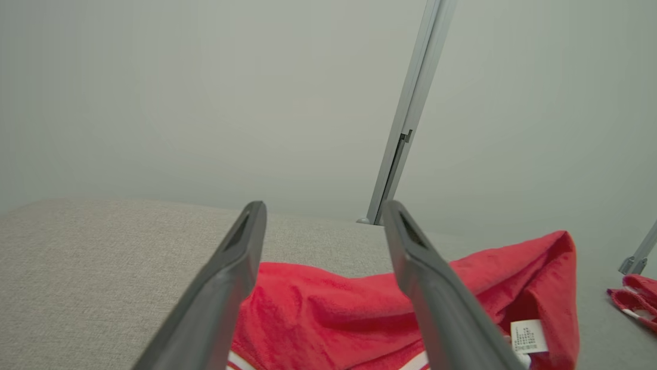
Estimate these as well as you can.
1. Find the difference in distance from the camera, the point at [532, 46] versus the point at [89, 290]. (Unit: centimeters)
43.5 centimetres
2. In this picture, how far from the camera is the point at [210, 166], in centimeters?
69.1 centimetres
3. What depth would a depth sensor at the camera report for the point at [92, 19], in centimeters?
53.1 centimetres
4. What's the camera's distance to the point at [288, 151], in centimeters?
70.9 centimetres
5. Depth of the point at [372, 83] from the viewer, in centimeters?
67.6 centimetres
6. Estimate depth: the point at [237, 99]. (Unit: centimeters)
64.1 centimetres
7. How far is the point at [288, 151] away from the point at [372, 83], in centimeters?
25.5 centimetres
